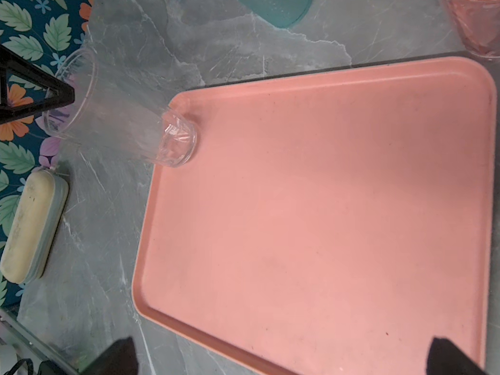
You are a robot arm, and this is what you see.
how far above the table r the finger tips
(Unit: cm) To bring its tips level with the table, the hand must descend 19.4 centimeters.
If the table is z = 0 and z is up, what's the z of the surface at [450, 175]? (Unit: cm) The surface at [450, 175] is 0.0 centimeters above the table.
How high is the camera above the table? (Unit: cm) The camera is 28.2 centimeters above the table.
